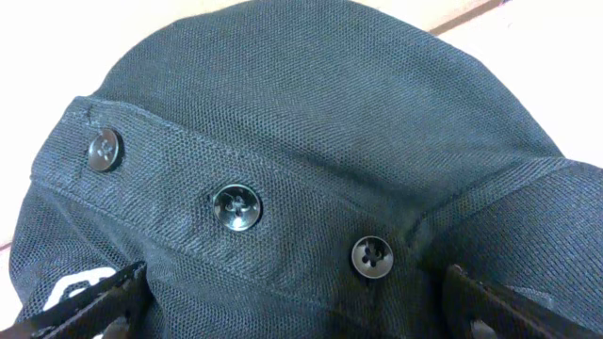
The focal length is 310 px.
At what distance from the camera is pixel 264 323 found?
3.16 inches

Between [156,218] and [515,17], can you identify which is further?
[515,17]

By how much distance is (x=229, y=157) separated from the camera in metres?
0.083

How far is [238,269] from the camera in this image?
3.04 inches

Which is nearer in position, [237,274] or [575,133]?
[237,274]

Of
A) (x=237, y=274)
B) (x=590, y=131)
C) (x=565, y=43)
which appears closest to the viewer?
(x=237, y=274)

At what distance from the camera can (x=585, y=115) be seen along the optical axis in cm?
24.0

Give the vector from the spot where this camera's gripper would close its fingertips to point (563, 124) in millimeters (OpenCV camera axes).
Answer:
(210, -69, 145)

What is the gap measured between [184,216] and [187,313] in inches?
1.04

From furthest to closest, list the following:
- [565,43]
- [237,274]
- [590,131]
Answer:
[565,43]
[590,131]
[237,274]

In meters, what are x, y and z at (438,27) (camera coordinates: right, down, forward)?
(0.130, -0.131, 0.283)

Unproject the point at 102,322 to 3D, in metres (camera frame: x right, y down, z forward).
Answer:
(-0.046, 0.036, 0.071)

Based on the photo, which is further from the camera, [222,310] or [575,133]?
[575,133]

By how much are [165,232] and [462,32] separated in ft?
1.008

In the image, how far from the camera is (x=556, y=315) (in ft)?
0.199

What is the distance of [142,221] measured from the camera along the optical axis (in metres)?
0.079

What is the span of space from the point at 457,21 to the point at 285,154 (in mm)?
282

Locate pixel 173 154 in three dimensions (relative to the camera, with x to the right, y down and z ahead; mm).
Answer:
(-34, -4, 84)

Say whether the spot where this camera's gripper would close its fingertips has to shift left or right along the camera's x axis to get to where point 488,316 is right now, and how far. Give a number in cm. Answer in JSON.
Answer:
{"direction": "right", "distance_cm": 4.6}

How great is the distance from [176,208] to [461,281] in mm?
79

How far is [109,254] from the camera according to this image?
8.9cm

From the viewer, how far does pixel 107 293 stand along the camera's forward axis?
0.073 m

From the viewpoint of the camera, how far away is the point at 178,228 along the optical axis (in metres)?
0.079

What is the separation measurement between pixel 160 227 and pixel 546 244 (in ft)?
0.346

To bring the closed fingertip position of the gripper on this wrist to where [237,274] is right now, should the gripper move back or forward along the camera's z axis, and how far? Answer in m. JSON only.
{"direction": "back", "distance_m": 0.018}

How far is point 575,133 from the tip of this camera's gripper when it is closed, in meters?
0.266
